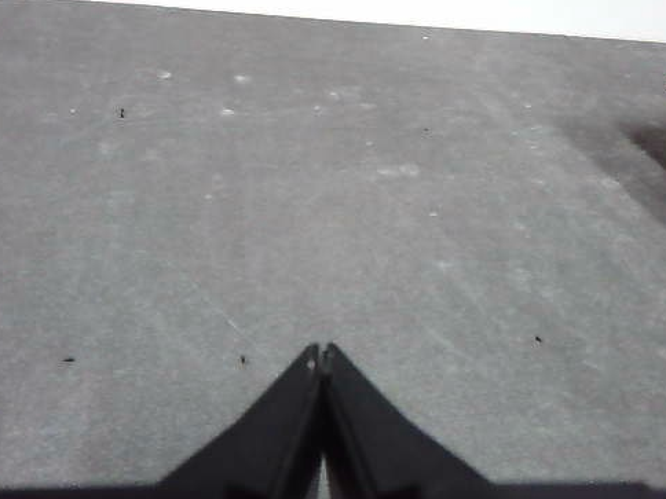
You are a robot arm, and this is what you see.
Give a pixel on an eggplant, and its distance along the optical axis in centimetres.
no eggplant in view
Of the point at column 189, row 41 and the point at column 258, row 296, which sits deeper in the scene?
the point at column 189, row 41
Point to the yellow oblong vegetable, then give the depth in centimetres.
not visible
